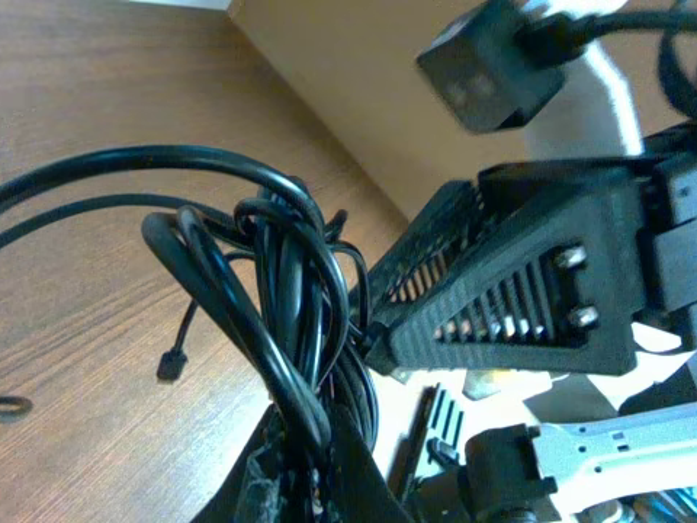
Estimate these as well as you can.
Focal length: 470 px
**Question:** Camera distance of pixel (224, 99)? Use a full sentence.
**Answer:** From the lens, pixel (224, 99) is about 741 millimeters away.

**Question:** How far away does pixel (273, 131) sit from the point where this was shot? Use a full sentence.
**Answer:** Measured from the camera, pixel (273, 131) is 793 millimeters away.

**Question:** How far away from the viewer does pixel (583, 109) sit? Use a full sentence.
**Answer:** Relative to the camera, pixel (583, 109) sits at a depth of 176 millimeters.

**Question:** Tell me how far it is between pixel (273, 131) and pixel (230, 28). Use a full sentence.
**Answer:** Measured point to point, pixel (273, 131) and pixel (230, 28) are 284 millimeters apart.

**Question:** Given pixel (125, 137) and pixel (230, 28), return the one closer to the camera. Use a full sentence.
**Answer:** Of pixel (125, 137) and pixel (230, 28), the camera is closer to pixel (125, 137).

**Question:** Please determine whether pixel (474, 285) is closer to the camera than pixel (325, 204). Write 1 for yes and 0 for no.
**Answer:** 1

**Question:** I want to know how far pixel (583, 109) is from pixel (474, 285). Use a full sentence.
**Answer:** The real-world distance between pixel (583, 109) and pixel (474, 285) is approximately 82 millimeters.

